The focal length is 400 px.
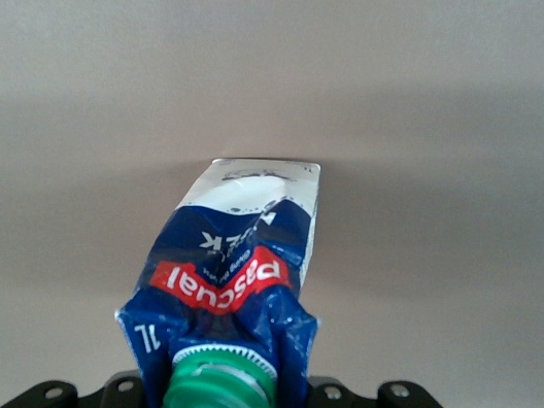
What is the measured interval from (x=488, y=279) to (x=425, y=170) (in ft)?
0.358

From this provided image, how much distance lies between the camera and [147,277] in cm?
12.3

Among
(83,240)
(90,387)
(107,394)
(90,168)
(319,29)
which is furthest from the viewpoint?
(90,387)

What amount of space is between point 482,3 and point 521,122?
0.267 feet

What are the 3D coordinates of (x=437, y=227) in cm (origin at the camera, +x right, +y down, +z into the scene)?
(12.3, 1.7, 30.2)

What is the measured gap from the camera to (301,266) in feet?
0.453

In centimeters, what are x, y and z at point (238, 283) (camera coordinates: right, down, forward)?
(-1.1, 2.5, 12.6)

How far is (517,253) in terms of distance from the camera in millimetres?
310

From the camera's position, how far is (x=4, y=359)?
35.9 centimetres

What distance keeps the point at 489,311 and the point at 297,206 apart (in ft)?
0.795

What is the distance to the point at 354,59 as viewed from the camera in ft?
0.848

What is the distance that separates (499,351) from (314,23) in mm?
307

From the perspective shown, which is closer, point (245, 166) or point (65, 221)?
point (245, 166)

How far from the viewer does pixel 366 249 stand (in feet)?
1.017

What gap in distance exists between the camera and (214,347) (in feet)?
0.349

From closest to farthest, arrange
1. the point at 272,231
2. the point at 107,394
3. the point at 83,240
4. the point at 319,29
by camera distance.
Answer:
the point at 107,394 → the point at 272,231 → the point at 319,29 → the point at 83,240

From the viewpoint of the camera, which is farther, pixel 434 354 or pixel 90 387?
pixel 90 387

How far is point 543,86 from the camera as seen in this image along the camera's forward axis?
0.264m

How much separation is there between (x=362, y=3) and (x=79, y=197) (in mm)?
238

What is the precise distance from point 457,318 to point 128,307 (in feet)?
0.991

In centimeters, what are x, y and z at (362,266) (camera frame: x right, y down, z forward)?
(7.0, 4.9, 31.6)

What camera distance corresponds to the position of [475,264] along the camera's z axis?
0.314 m

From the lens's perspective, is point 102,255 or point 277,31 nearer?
point 277,31
